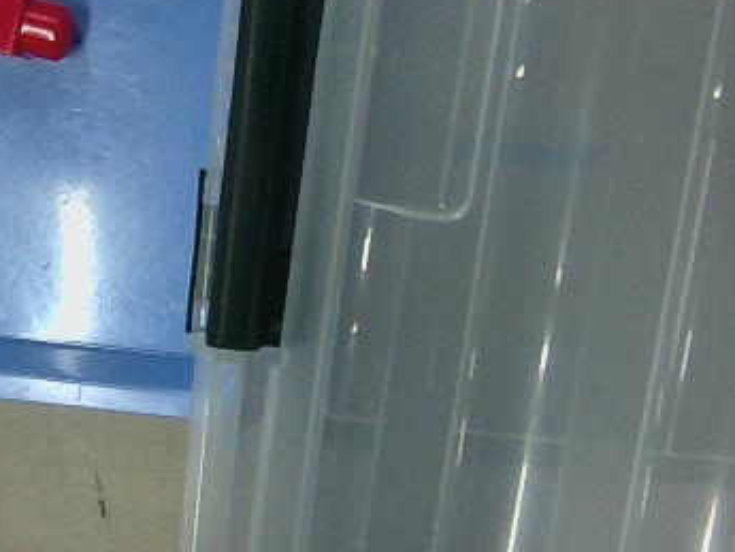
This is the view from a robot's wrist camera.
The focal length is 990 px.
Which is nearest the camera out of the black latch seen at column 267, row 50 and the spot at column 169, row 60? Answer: The black latch seen at column 267, row 50
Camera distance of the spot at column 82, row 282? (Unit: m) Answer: 0.473 m
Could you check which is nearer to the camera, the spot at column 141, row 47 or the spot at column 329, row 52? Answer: The spot at column 329, row 52
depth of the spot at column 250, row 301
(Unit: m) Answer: 0.302 m
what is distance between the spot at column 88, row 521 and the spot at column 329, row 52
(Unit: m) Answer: 0.299 m
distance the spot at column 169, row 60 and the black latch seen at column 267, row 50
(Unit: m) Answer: 0.182 m
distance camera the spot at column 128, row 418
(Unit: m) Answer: 0.484 m
